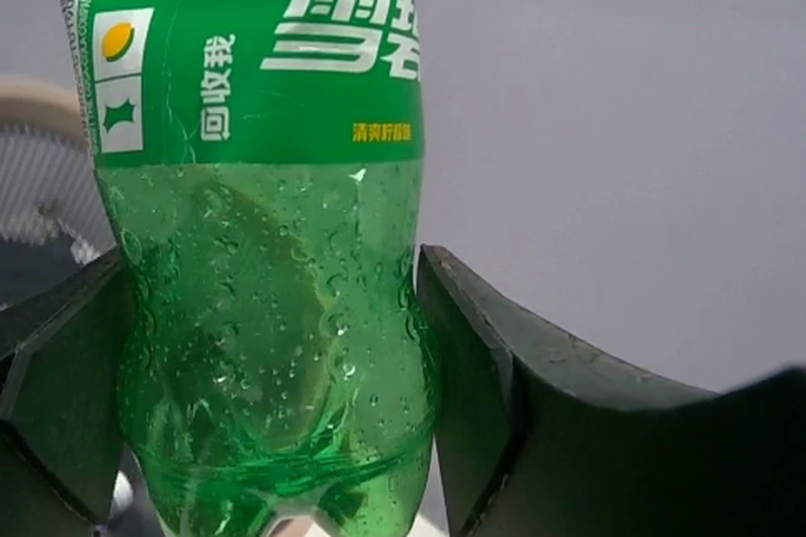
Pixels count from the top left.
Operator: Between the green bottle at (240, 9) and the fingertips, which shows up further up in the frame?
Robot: the green bottle at (240, 9)
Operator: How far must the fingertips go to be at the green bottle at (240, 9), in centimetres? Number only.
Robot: 6.6
